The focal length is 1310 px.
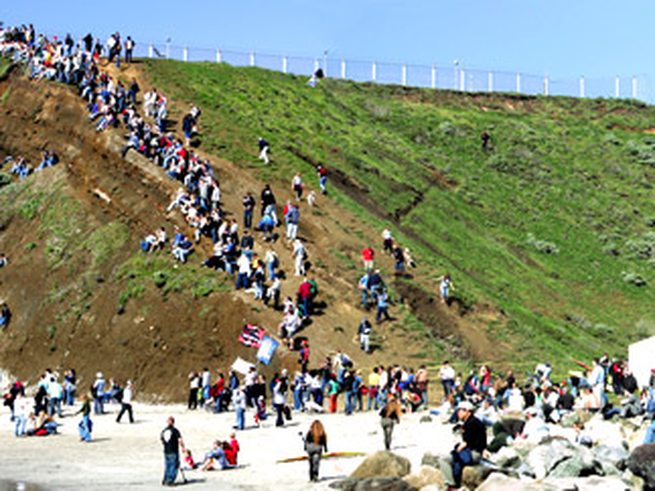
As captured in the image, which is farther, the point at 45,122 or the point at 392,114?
the point at 392,114

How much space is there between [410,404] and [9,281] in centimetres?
1690

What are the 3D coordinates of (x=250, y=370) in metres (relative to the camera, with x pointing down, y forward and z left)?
(3.39, 35.72, 2.08)

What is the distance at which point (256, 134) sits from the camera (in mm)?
57868

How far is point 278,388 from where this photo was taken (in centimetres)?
3413

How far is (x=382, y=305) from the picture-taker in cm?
4148

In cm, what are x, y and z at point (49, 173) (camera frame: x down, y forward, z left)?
(-277, 5120, 1068)

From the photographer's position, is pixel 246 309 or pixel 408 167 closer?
pixel 246 309

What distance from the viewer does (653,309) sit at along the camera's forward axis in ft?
192

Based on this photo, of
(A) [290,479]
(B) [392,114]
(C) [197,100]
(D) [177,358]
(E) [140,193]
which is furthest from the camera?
(B) [392,114]

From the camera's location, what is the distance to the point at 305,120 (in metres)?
64.8

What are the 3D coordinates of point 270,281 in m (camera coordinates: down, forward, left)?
(1.12, 41.34, 1.78)

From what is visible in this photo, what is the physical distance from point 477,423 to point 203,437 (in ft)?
32.0

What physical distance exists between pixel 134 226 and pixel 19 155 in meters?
11.7

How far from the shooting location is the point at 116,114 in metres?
51.6

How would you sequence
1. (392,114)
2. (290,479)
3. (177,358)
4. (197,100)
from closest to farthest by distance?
(290,479), (177,358), (197,100), (392,114)

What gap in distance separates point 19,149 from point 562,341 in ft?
77.9

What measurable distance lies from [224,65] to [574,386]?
117 feet

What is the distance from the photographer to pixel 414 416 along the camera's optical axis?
3498cm

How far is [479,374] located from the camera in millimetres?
39685

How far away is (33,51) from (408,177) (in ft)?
60.6

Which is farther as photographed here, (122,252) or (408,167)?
(408,167)

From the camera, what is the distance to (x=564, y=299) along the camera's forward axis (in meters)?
55.9
